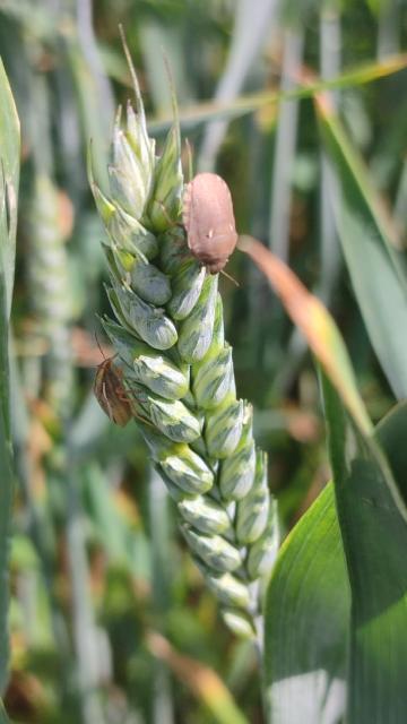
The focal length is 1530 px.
Question: Where along the depth axis is point (223, 488), counting from the camera?
A) 37.2 cm
B) 18.9 cm
Answer: B) 18.9 cm

Question: How far from the camera would you say the shield bug shell at (209, 221) is?
A) 17.5 cm
B) 8.4 cm
C) 36.4 cm
D) 75.9 cm
Answer: A) 17.5 cm

Question: What depth would a depth sensor at the camera report for point (234, 609)?
A) 42.3 cm
B) 29.5 cm
C) 60.8 cm
D) 20.5 cm
Answer: D) 20.5 cm

